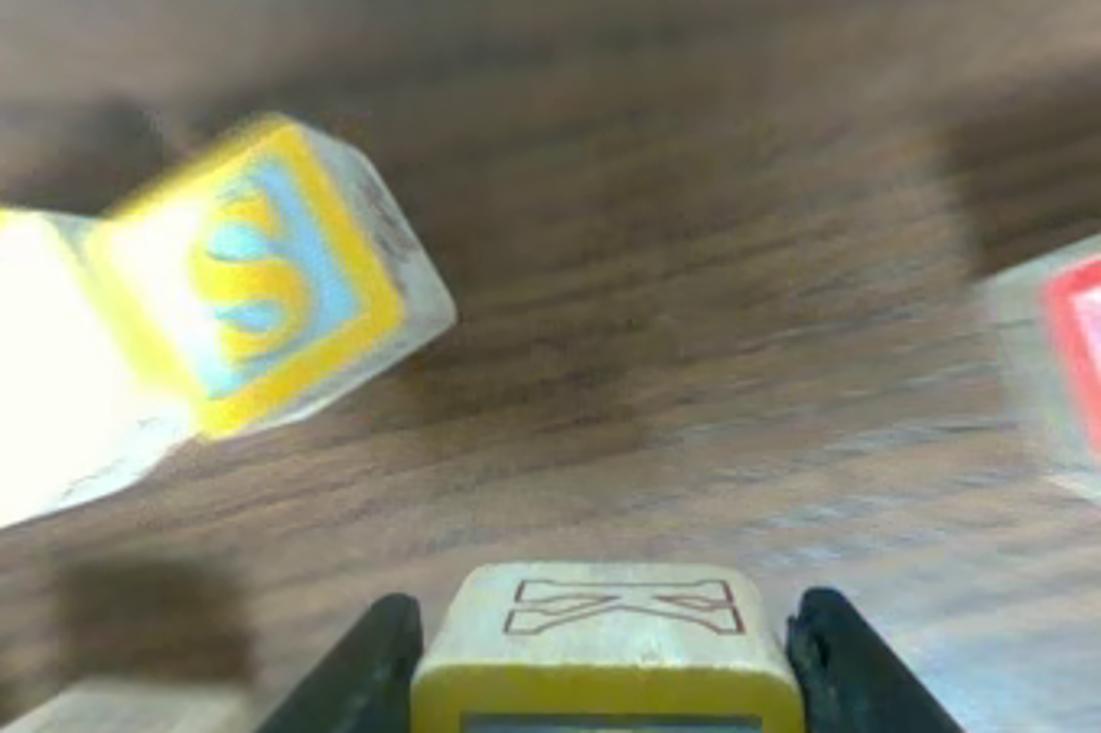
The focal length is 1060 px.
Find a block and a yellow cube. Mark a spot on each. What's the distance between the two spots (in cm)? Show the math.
Block: pixel (604, 685), depth ≈ 7.3 cm
Yellow cube: pixel (265, 262), depth ≈ 12.9 cm
Gap in the image plane ≈ 5.0 cm
Depth gap = 12.9 − 7.3 = 5.6 cm
Distance = √(gap in the image plane² + depth gap²) = √(5.0² + 5.6²) = 7.5 cm
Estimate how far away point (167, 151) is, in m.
0.163
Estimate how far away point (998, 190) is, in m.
0.150
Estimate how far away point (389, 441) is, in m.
0.158
